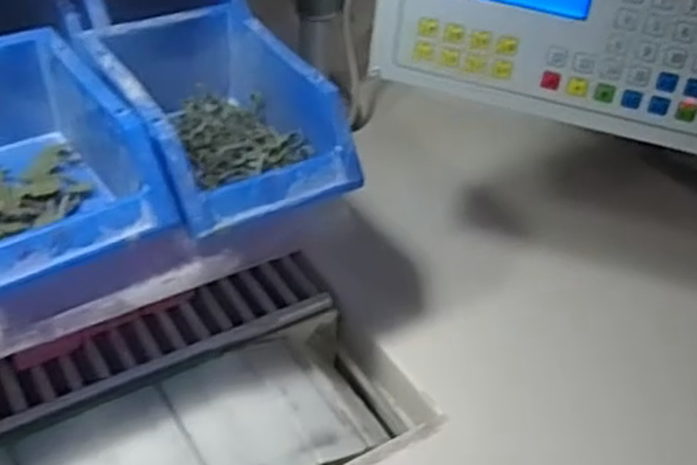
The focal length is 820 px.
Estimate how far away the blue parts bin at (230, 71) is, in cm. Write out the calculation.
Opposite edges: (71, 36), (361, 184)
True span ≈ 21.9 cm
Span in pixels = √((361 - 71)² + (184 - 36)²) = 326 px
Distance from the camera = focal length · true span / span in pixels = 820 · 21.9 / 326 = 55.1 cm
